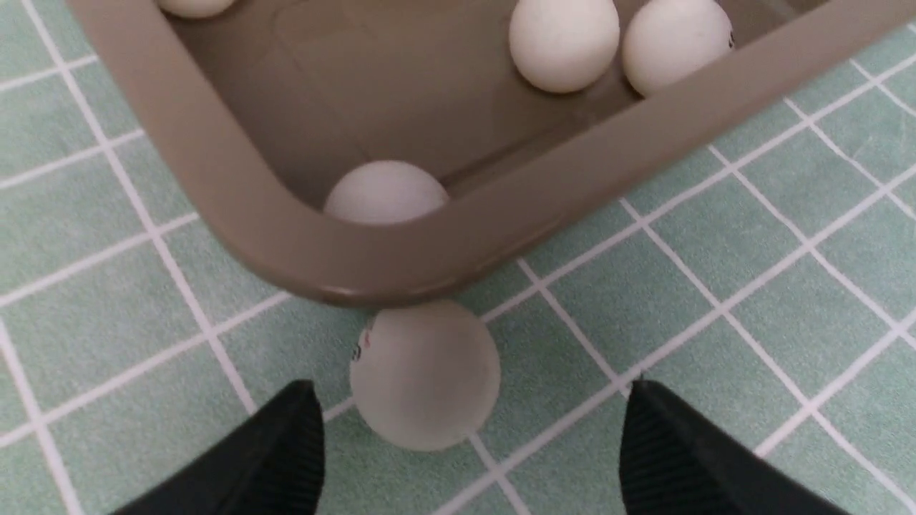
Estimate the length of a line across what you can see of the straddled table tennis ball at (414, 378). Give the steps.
Real span: about 3.9 cm
Endpoints: (352, 389), (499, 365)
Span in pixels = sqrt((499 - 352)^2 + (389 - 365)^2) = 149 px
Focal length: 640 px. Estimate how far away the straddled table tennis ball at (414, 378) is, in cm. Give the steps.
Depth = focal length * real span / span in pixels = 640 * 3.9 / 149 = 16.8 cm
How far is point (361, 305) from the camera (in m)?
0.110
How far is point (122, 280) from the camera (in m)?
0.198
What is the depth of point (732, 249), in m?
0.235
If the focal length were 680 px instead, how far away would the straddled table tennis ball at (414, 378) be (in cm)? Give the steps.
Depth = focal length * real span / span in pixels = 680 * 3.9 / 149 = 17.8 cm
